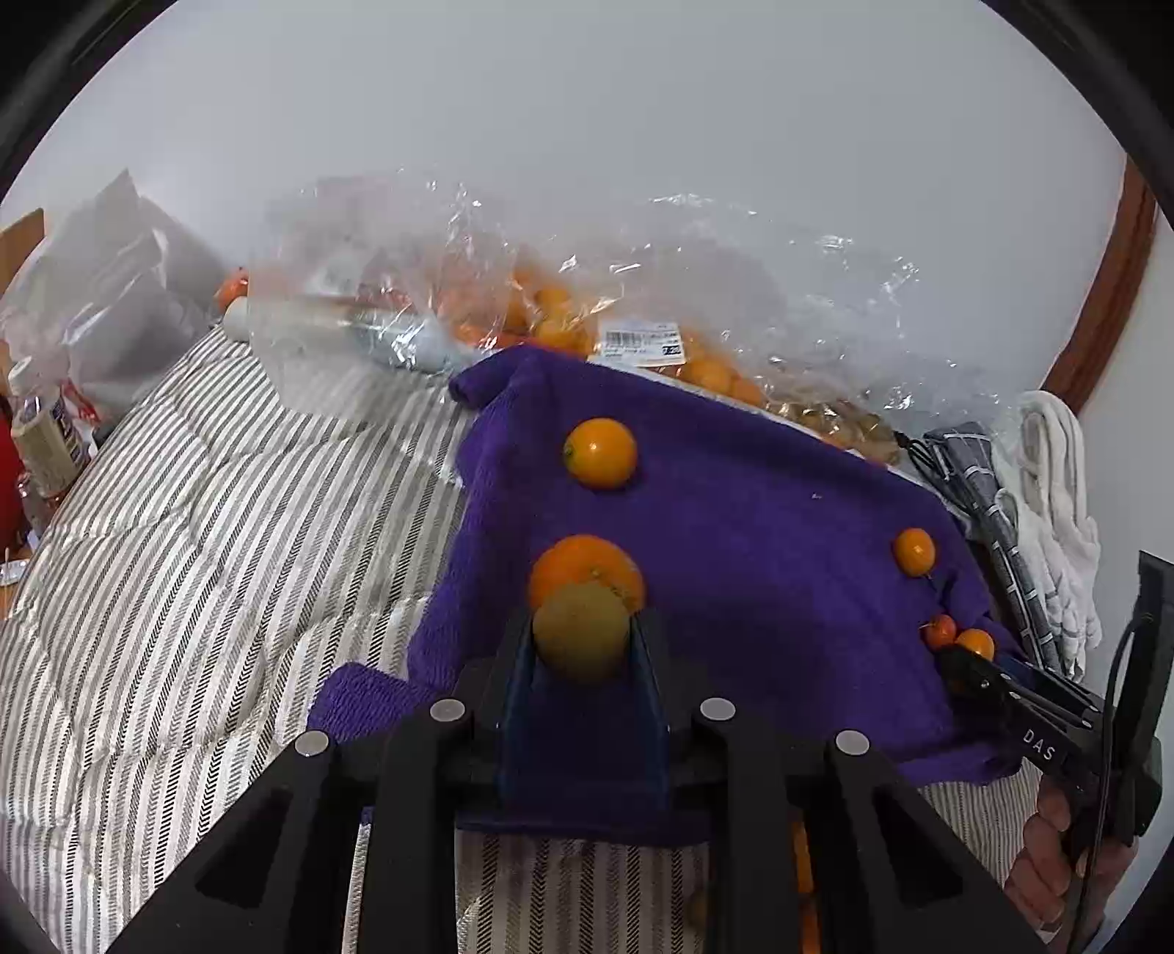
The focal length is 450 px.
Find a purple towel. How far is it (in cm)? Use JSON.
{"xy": [760, 534], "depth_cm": 23.0}
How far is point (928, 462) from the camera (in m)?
0.345
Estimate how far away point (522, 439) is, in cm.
18.6
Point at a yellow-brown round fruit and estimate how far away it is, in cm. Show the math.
Position in the image: (580, 627)
Edges: (580, 583), (580, 682)
Apparent span = 682 − 583 = 99 px
Actual span ≈ 2.6 cm
Distance from the camera = focal length × actual span / apparent span = 450 × 2.6 / 99 = 11.8 cm
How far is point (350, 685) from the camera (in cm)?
9.3
